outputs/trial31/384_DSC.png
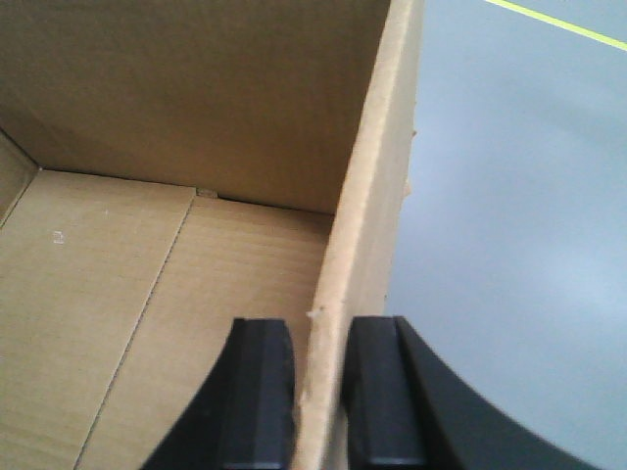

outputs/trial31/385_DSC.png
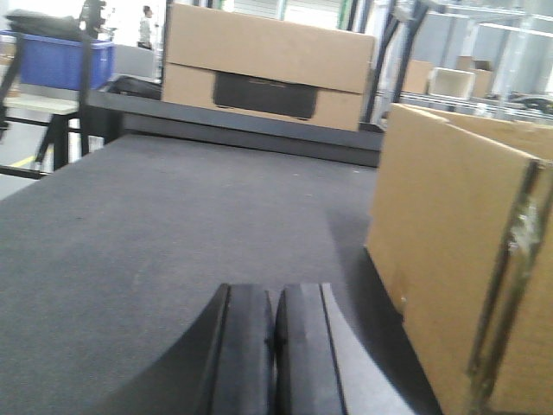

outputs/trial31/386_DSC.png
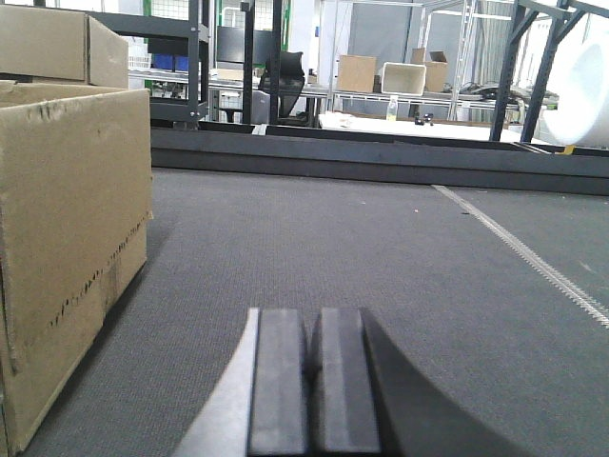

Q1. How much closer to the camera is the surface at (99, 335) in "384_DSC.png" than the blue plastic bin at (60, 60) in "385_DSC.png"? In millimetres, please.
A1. 1163

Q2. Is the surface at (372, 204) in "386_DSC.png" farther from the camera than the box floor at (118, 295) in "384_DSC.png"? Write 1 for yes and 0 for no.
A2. 1

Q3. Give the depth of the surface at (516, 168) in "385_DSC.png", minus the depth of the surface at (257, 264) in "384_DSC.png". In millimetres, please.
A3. -87

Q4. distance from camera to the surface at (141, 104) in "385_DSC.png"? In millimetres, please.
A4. 1030

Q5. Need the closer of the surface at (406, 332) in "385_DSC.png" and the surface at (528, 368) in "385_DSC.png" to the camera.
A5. surface at (528, 368) in "385_DSC.png"

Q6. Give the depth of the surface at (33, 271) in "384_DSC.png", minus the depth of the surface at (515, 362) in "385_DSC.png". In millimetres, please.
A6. 83

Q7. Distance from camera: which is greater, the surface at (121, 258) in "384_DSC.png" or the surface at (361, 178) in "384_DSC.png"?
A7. surface at (121, 258) in "384_DSC.png"

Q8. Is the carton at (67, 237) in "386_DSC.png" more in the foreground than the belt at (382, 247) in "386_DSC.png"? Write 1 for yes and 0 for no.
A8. 1

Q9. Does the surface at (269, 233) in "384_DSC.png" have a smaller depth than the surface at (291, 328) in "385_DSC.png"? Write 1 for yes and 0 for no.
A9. 0

